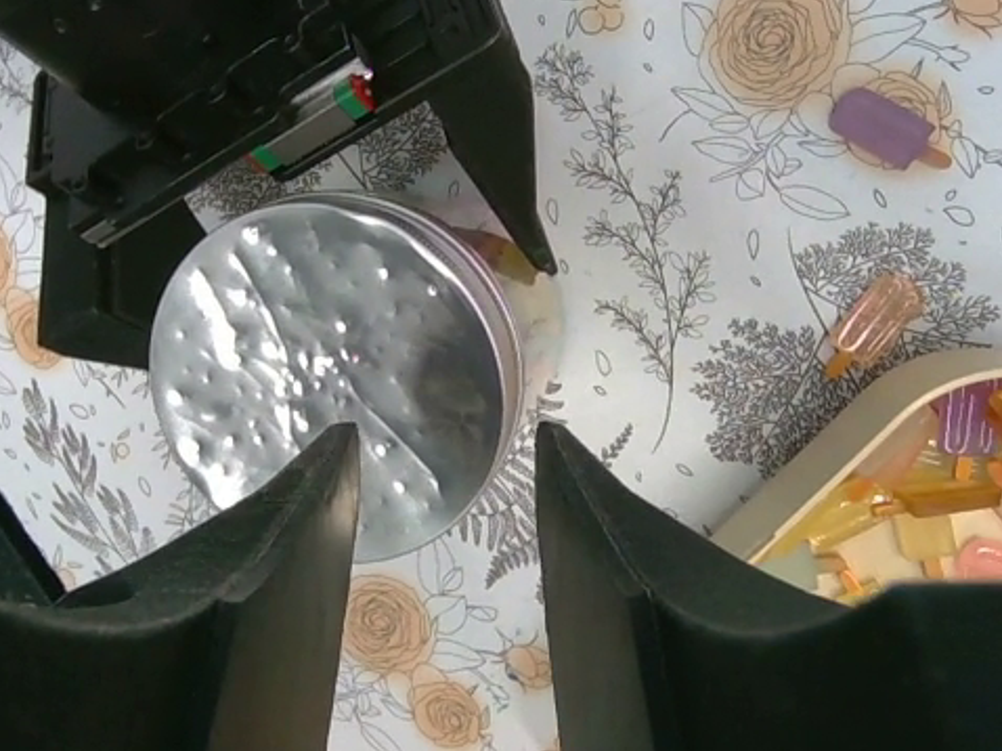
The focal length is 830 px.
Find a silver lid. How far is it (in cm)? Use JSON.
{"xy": [330, 307], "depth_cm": 17.8}
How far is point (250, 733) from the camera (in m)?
0.070
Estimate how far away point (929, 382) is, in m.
0.210
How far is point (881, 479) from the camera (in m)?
0.239
